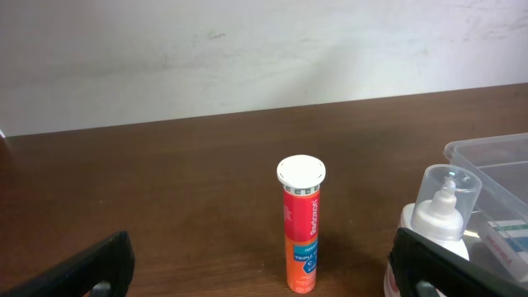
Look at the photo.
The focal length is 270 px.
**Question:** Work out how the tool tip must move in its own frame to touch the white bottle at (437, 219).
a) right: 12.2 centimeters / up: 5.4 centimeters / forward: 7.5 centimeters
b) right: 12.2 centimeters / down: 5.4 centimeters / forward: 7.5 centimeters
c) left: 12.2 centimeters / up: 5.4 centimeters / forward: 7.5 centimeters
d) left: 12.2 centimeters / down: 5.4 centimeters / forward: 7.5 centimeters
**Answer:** b

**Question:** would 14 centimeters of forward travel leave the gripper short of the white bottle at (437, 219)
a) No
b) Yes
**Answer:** a

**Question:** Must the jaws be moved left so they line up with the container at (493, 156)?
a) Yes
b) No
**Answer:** b

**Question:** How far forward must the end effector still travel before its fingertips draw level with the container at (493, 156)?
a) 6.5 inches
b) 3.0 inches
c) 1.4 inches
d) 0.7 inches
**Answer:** a

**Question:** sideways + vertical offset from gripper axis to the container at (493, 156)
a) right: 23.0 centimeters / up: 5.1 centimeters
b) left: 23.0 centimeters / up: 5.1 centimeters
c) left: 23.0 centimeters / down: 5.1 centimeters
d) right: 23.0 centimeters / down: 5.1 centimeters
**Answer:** d

